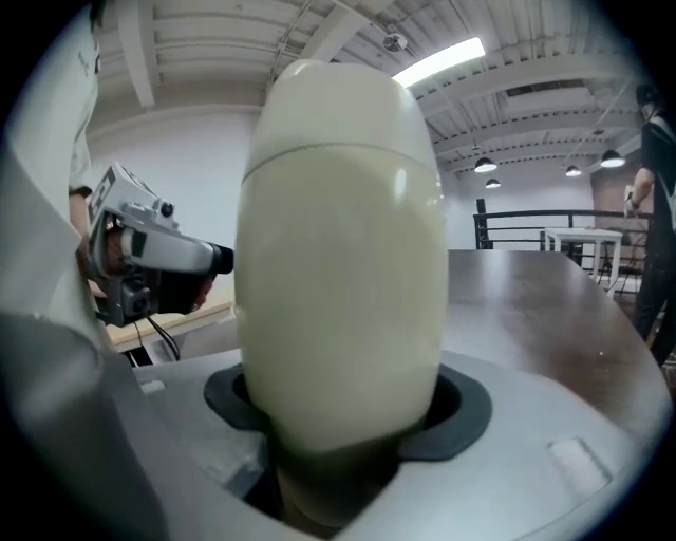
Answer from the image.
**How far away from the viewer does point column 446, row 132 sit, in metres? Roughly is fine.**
2.48

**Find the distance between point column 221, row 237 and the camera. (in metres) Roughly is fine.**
1.22

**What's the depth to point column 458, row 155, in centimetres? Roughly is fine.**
354

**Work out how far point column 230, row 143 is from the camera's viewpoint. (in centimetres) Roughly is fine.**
113

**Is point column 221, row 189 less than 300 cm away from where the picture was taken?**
Yes

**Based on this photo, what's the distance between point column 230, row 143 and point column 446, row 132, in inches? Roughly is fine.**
156

